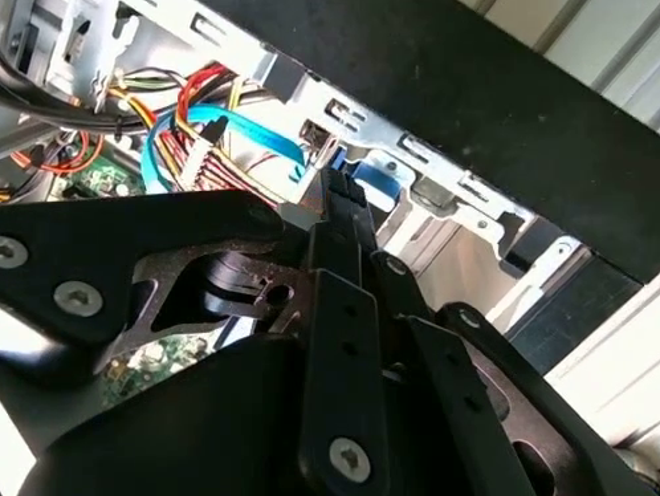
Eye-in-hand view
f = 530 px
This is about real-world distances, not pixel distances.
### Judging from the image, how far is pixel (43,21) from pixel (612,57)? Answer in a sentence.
Taking depth into account, pixel (43,21) and pixel (612,57) are 33.1 centimetres apart.

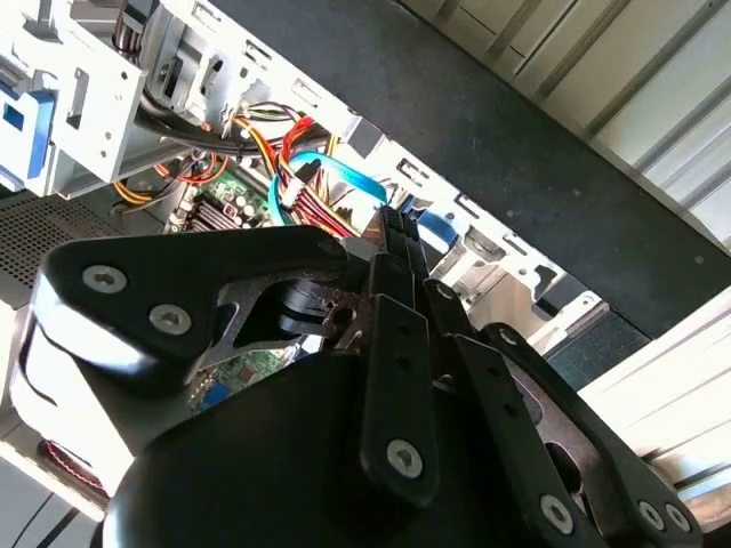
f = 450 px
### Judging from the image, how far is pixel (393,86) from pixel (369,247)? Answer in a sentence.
Taking depth into account, pixel (393,86) and pixel (369,247) are 5.3 centimetres apart.

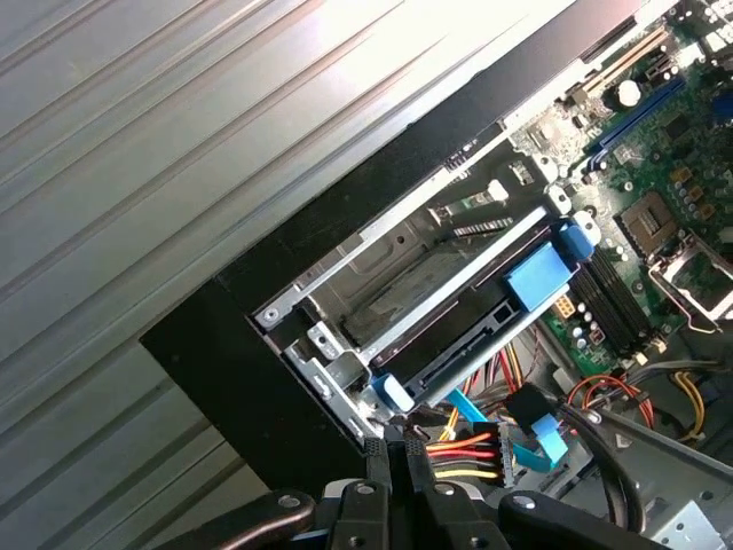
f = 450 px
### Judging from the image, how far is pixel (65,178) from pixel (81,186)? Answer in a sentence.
Taking depth into account, pixel (65,178) and pixel (81,186) are 1.2 centimetres apart.

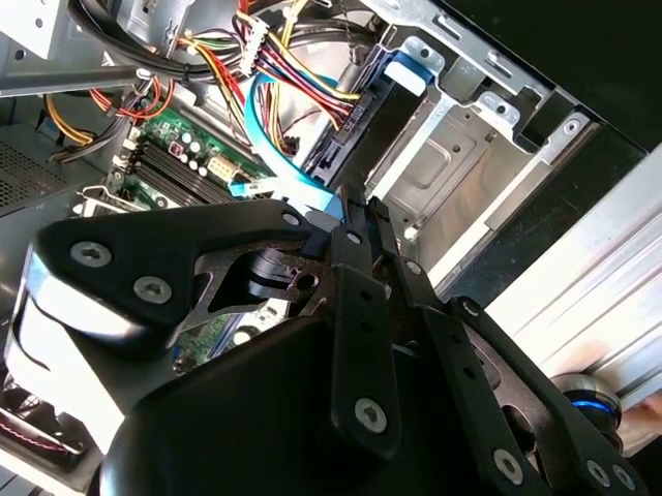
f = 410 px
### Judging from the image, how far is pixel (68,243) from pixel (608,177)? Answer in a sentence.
Taking depth into account, pixel (68,243) and pixel (608,177) are 16.2 centimetres apart.

